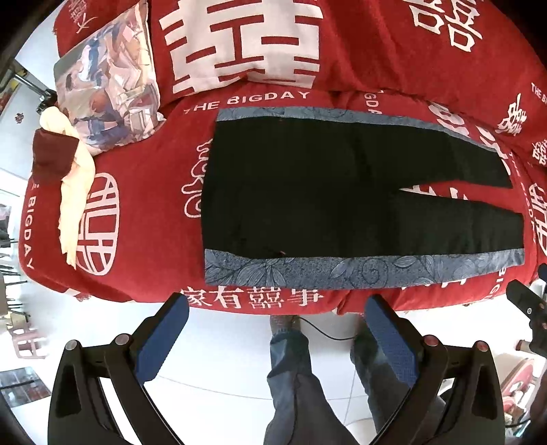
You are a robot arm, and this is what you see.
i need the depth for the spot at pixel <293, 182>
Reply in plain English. 35.2 centimetres or so.
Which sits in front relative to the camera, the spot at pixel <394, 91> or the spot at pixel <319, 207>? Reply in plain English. The spot at pixel <319, 207>.
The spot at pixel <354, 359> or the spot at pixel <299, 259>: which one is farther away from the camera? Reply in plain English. The spot at pixel <354, 359> is further.
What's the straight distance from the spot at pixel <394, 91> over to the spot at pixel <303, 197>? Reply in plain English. Close to 44.7 centimetres.
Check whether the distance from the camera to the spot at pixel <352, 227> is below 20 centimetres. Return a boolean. False
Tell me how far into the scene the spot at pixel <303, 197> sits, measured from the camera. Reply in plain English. It's roughly 34.7 centimetres from the lens.
